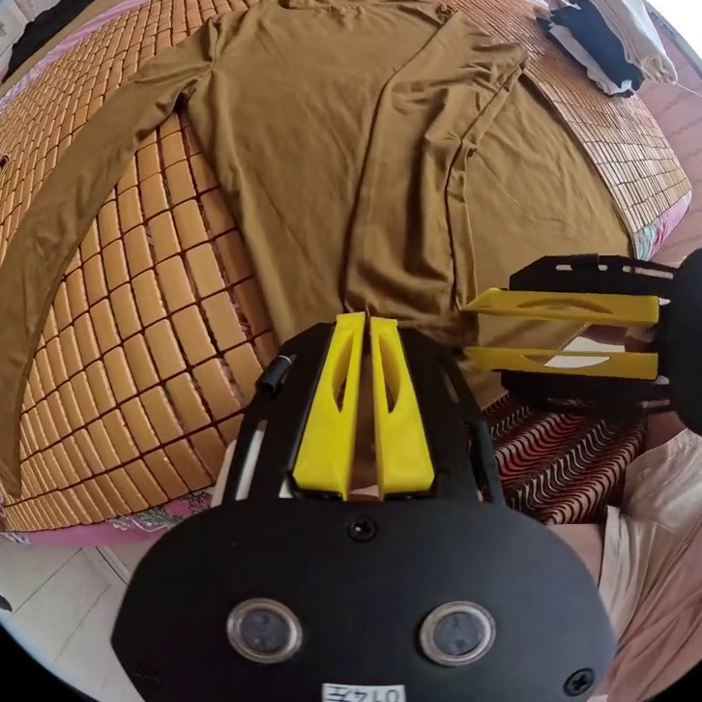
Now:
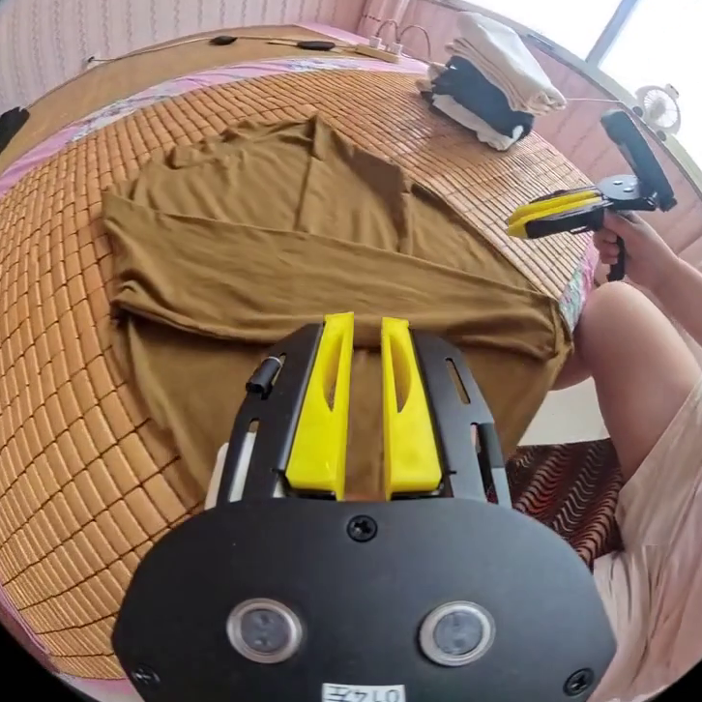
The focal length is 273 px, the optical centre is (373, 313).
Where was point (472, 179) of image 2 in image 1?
[577, 101]
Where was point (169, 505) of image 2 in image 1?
[214, 277]
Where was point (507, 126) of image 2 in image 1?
[617, 76]
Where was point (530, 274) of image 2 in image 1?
[615, 198]
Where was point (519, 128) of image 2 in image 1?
[628, 83]
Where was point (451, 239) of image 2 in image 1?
[552, 133]
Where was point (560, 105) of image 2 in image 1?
[671, 79]
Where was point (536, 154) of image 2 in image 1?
[637, 116]
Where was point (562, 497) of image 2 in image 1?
[580, 437]
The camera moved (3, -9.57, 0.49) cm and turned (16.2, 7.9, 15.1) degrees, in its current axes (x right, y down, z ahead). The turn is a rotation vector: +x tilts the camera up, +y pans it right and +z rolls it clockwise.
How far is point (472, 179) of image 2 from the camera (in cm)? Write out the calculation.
Same point in image 1: (577, 101)
Lens distortion: too large to triangulate
Depth by eye ≈ 44.9 cm
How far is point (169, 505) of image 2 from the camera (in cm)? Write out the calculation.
Same point in image 1: (214, 277)
Lens distortion: too large to triangulate
Depth by eye ≈ 14.3 cm
